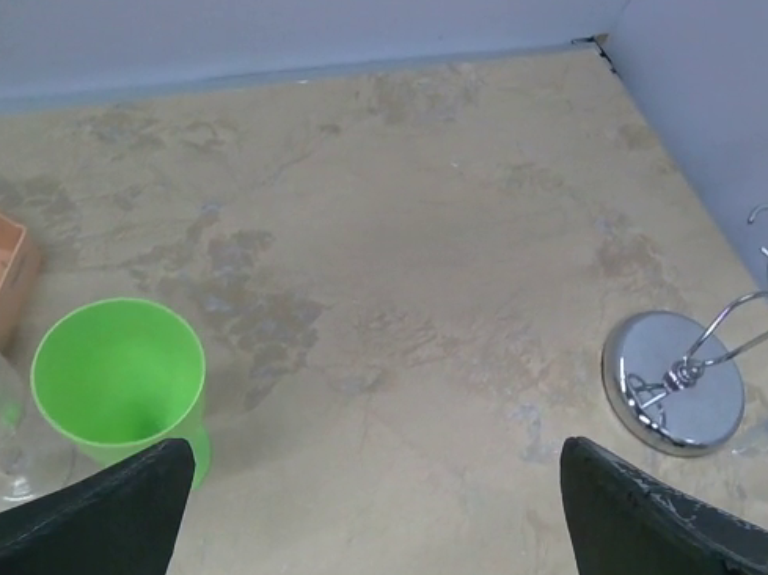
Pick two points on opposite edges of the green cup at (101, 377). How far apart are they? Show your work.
Physical size ~ 8.6 cm
Edges: (32, 361), (205, 402)
Size in pixels = sqrt((205 - 32)**2 + (402 - 361)**2) = 178 px
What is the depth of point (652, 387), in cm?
57.0
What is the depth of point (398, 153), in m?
0.640
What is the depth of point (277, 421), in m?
0.489
